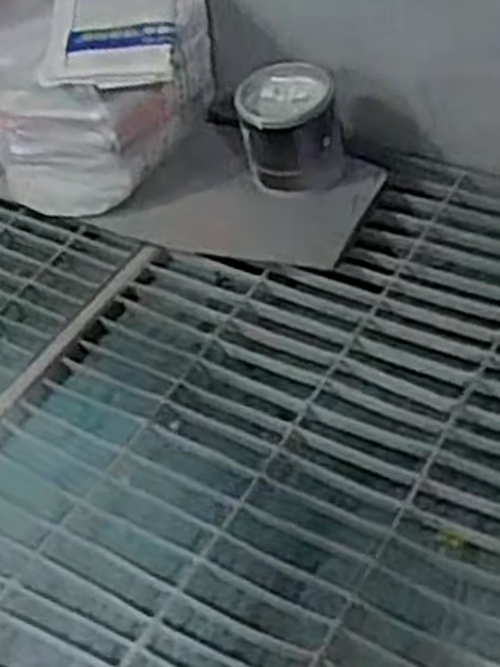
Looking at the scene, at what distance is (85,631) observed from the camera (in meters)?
1.146

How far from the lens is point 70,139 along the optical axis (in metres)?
1.442

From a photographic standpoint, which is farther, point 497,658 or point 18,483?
point 18,483

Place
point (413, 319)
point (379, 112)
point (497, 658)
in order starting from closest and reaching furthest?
point (497, 658) → point (413, 319) → point (379, 112)

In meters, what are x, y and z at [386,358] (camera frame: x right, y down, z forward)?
(0.187, 0.034, 1.336)

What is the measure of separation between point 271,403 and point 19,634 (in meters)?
0.413

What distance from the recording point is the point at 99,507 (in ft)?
4.051

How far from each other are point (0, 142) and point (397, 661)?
1000 mm

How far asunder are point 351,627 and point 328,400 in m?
0.306

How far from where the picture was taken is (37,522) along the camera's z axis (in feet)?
4.021

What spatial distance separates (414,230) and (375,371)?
0.854 ft

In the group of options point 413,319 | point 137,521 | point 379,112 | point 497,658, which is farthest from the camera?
point 379,112

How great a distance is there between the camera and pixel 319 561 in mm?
1162

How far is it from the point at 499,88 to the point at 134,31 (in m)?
0.544

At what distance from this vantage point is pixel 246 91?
4.654 ft

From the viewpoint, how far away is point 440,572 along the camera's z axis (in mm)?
1122

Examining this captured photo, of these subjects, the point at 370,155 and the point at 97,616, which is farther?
the point at 370,155

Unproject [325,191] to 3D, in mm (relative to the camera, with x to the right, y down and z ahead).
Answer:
(117, -219, 1488)

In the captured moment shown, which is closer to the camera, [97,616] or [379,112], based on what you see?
[97,616]

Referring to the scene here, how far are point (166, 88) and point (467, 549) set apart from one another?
75.5 cm

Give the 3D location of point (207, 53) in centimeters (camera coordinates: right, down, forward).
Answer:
(-6.8, -44.9, 153.8)

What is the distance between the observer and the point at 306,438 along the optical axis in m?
1.263

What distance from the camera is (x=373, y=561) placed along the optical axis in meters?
1.141
